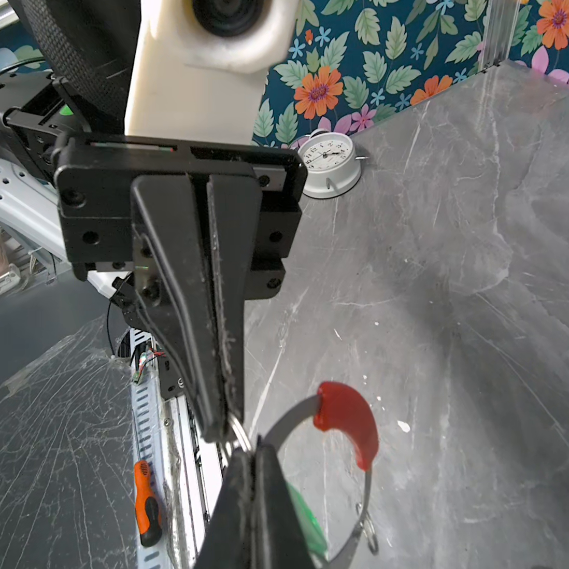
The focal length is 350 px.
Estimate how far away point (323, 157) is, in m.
0.617
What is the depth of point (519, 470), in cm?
32.7
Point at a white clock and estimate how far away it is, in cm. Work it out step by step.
Pixel: (327, 153)
Edge pixels: (326, 131), (334, 196)
Size in the image = √((334 - 326)² + (196 - 131)²) = 65 px
Physical size ≈ 12.1 cm
Depth = focal length · physical size / size in the image = 350 · 12.1 / 65 = 65.2 cm
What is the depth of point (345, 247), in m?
0.544
